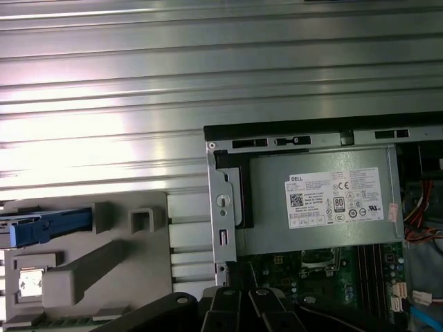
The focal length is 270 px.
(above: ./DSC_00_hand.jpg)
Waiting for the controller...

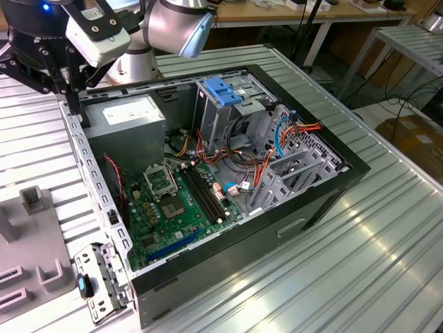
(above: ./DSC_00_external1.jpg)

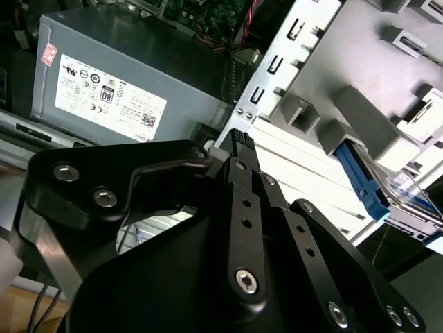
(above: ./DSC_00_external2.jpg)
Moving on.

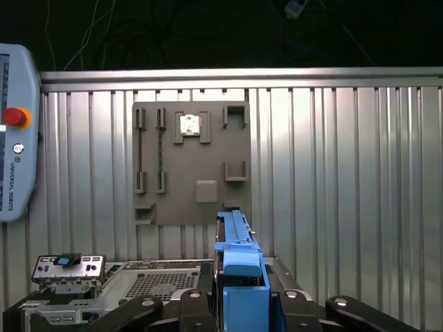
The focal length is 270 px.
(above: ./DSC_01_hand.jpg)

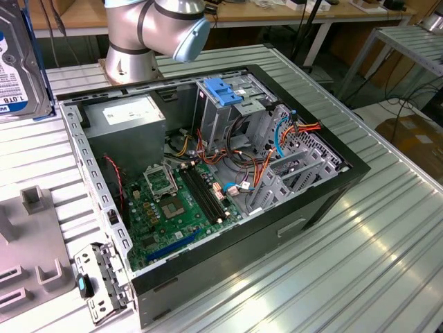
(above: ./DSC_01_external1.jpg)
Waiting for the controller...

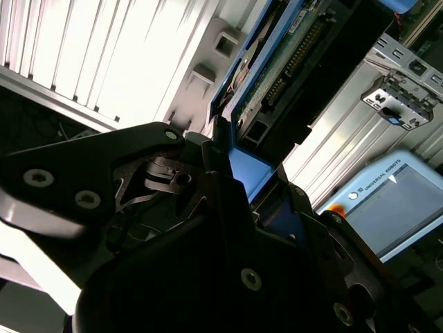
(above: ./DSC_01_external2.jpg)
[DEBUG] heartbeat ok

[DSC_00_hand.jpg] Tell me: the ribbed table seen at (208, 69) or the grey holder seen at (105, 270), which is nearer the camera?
The grey holder.
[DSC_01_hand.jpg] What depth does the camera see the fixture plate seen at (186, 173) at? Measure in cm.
48.1 centimeters.
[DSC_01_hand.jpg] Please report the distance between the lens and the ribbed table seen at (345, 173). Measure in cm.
49.7 centimeters.
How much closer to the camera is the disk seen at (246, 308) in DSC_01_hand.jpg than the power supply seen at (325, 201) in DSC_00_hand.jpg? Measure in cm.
10.0 centimeters.
